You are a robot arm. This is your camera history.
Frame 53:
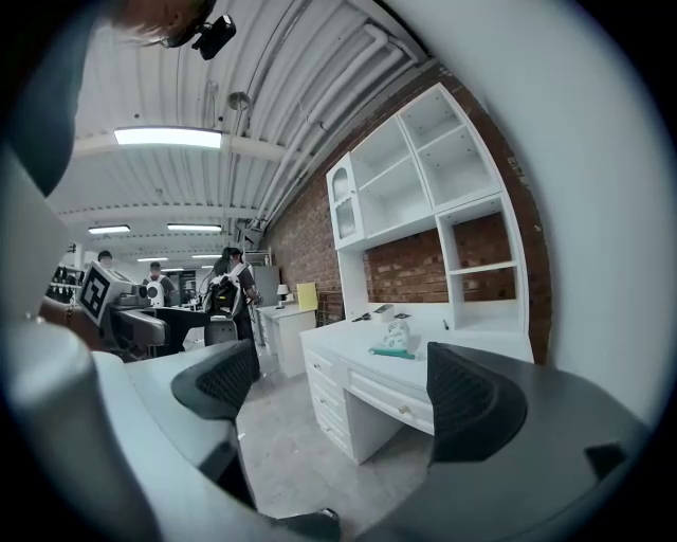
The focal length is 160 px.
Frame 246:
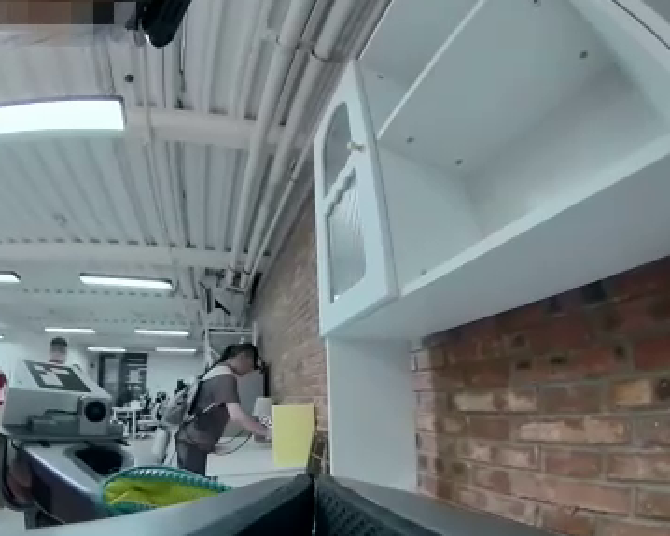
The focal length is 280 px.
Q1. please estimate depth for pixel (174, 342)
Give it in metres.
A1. 3.6 metres

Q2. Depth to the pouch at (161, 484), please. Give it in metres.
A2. 0.1 metres

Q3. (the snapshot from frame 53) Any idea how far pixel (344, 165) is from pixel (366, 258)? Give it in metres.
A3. 0.8 metres

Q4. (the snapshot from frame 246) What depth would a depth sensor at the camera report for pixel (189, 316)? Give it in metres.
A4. 3.8 metres

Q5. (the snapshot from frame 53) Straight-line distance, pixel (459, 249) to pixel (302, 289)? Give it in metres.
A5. 1.7 metres

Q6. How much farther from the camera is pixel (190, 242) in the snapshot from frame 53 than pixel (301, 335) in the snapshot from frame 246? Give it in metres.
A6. 1.4 metres

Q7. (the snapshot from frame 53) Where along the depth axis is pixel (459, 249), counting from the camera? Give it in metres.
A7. 0.8 metres

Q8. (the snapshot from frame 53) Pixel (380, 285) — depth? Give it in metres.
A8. 1.2 metres

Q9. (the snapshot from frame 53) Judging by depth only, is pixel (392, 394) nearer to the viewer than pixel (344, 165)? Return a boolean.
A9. true

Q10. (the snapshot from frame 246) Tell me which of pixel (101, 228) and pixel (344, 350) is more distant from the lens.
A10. pixel (101, 228)

